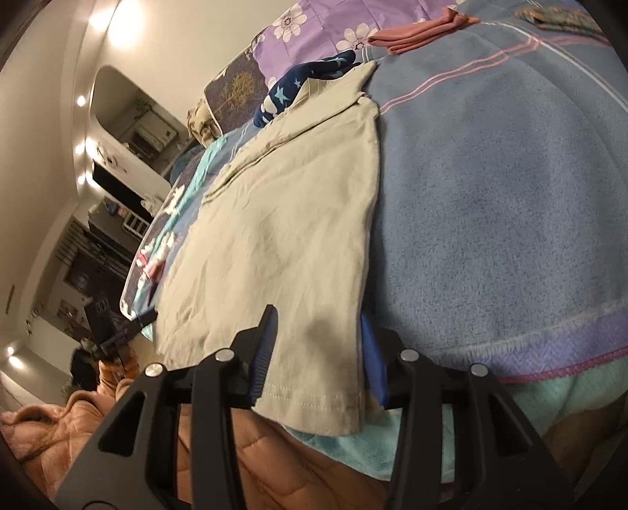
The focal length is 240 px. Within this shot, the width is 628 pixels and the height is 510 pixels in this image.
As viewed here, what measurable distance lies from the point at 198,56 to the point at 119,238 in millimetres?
3809

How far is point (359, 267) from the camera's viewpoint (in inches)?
5.10

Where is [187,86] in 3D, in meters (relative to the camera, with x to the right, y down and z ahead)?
(-1.028, -1.308, 1.426)

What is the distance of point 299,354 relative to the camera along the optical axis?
12.1 cm

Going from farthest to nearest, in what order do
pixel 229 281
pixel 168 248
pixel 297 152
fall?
pixel 168 248, pixel 297 152, pixel 229 281

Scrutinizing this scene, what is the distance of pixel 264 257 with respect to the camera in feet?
0.629

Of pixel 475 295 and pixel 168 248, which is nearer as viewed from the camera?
pixel 475 295

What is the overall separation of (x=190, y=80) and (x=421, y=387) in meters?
2.143

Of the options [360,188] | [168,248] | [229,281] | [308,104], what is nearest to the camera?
[360,188]

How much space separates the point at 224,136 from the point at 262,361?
3.926 ft

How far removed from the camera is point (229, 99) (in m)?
1.308

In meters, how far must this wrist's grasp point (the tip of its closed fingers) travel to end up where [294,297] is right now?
0.025

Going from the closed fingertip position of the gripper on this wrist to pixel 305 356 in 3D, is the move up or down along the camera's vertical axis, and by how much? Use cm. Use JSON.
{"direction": "down", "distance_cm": 2.1}

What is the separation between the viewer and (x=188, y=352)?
0.203 meters

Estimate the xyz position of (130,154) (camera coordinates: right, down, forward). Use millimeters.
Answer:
(-2494, -1274, 2371)

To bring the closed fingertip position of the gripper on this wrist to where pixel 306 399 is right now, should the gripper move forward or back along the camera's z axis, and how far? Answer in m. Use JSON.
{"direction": "back", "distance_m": 0.025}

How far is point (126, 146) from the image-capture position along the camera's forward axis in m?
2.319

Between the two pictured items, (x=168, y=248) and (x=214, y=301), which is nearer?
(x=214, y=301)

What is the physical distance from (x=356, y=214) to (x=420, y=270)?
0.062 meters

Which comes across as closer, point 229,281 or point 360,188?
point 360,188

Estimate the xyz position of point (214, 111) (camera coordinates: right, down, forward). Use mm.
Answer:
(-705, -963, 1394)

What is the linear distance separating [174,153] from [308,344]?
4398mm

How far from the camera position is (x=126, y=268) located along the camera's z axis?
3893 millimetres

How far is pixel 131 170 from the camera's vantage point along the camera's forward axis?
2583 mm

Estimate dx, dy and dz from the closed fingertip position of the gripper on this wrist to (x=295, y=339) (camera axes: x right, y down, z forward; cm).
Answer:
(-1.2, 1.5, 0.0)

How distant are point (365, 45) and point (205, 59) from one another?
1.175 m

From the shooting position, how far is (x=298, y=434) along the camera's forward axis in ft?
0.340
